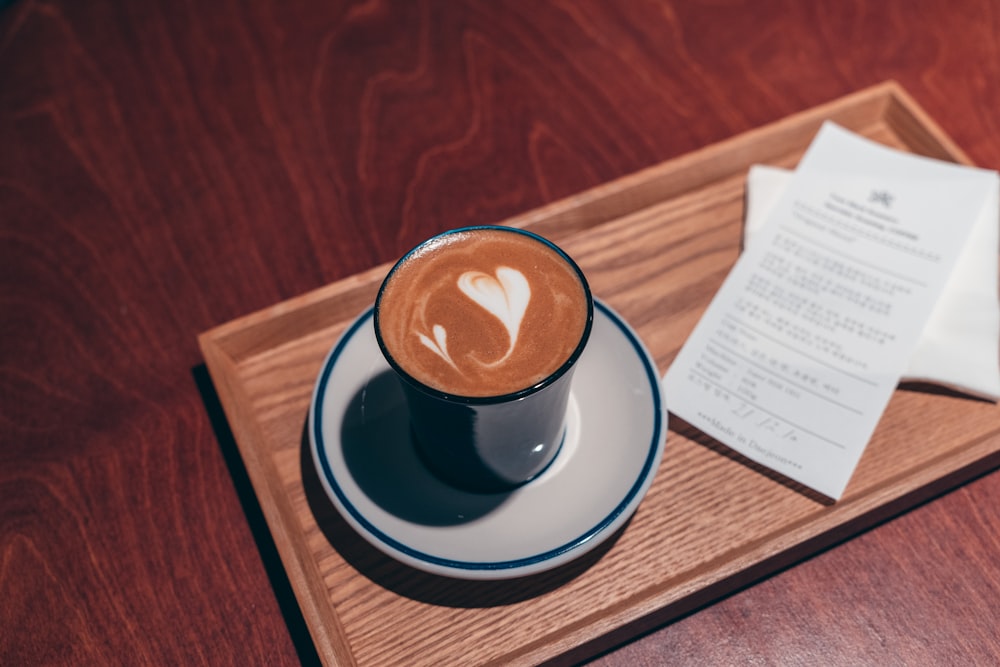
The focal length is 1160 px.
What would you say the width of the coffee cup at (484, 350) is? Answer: 7.8 cm.
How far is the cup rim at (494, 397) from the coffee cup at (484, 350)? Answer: 3.0 cm.
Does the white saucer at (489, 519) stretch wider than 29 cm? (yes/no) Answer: No.
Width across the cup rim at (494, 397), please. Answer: 7.9 cm.
